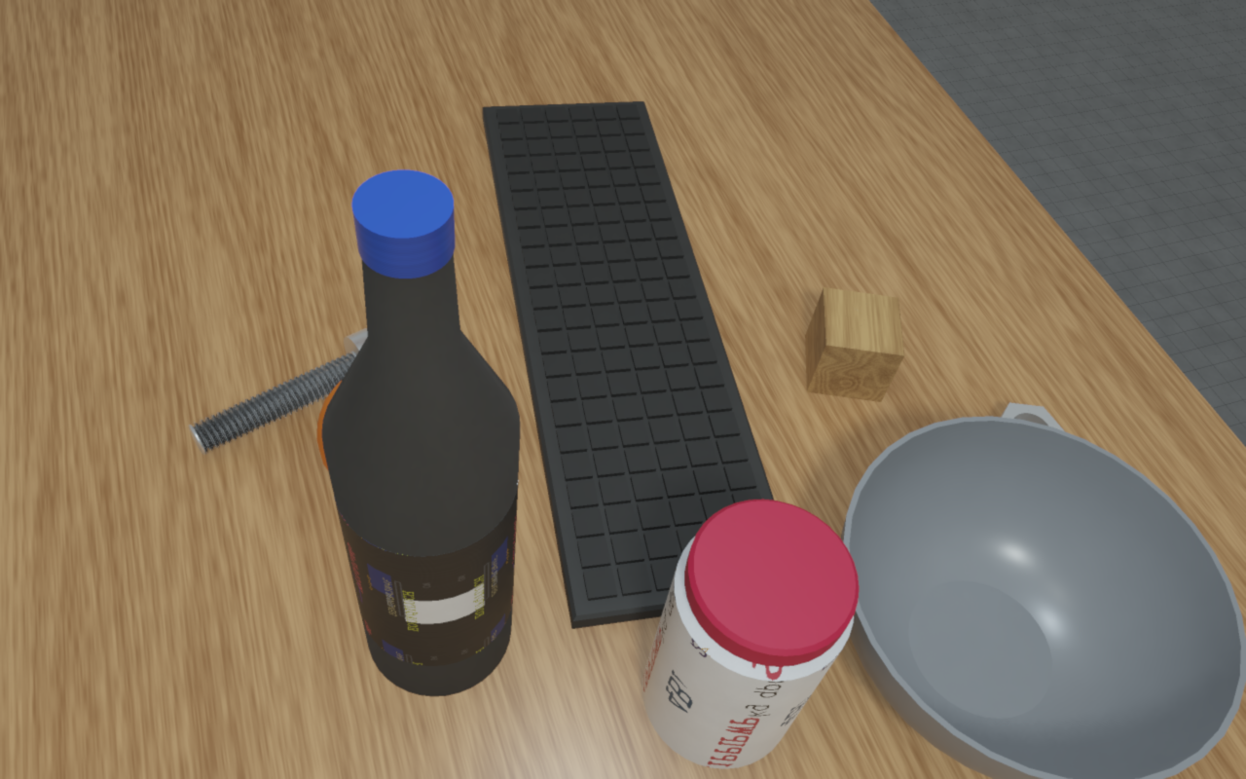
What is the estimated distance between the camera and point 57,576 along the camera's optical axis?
53.8 cm

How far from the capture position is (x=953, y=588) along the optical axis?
23.05 inches

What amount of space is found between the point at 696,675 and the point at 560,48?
1.984 ft

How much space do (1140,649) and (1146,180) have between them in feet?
5.57

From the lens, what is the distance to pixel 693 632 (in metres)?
0.42

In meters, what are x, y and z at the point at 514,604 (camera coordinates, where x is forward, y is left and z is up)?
(0.555, 0.059, -0.117)

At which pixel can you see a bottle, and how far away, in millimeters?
(423,454), 362 millimeters

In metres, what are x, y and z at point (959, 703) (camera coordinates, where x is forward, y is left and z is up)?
(0.543, -0.179, -0.168)

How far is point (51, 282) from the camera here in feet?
2.16

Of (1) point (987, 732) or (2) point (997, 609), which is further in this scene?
(2) point (997, 609)

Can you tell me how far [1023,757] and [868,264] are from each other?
363 millimetres

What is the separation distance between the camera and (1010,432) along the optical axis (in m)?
0.57

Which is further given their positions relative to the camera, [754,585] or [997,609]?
[997,609]

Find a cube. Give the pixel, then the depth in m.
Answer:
(854,345), 0.631 m

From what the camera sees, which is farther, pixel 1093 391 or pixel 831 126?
pixel 831 126

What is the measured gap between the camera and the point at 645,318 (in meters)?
0.67

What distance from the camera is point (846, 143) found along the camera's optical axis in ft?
2.73

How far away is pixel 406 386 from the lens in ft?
1.14

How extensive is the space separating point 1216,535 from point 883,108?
43.0 cm
